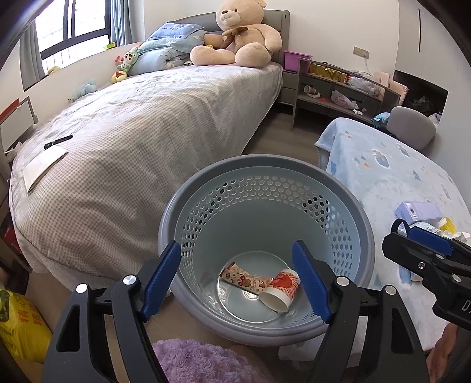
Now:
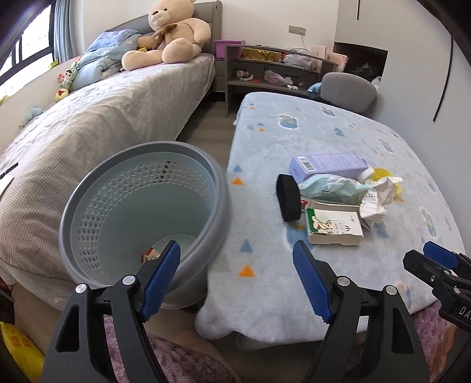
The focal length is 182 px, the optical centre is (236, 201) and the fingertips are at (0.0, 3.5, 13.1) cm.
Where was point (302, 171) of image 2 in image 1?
[410, 217]
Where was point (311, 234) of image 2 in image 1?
[414, 275]
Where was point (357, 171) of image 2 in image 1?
[436, 220]
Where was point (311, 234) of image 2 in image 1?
[413, 274]
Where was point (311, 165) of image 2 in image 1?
[414, 212]
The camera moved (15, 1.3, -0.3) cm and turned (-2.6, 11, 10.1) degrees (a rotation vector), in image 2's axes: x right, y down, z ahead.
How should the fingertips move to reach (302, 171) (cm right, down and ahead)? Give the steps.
Same point in image 1: (410, 217)
Lens distortion: too large to triangulate
Estimated depth ≈ 24.9 cm
Right of the camera ≈ 9.5 cm
Down from the camera ≈ -4.4 cm
From the fingertips = (right, down, depth) - fingertips = (9.5, -4.4, 24.9) - (0.0, 3.5, 13.1) = (9.5, -7.9, 11.8) cm
Is that point where the fingertips would close? no
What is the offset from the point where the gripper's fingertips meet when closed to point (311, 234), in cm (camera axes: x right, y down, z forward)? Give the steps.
Same point in image 1: (414, 275)
Lens distortion: too large to triangulate
Estimated depth ≈ 18.8 cm
Right of the camera ≈ 8.4 cm
Down from the camera ≈ 3.7 cm
From the fingertips = (right, down, depth) - fingertips = (8.4, 3.7, 18.8) - (0.0, 3.5, 13.1) = (8.4, 0.2, 5.7) cm
Is that point where the fingertips would close? no
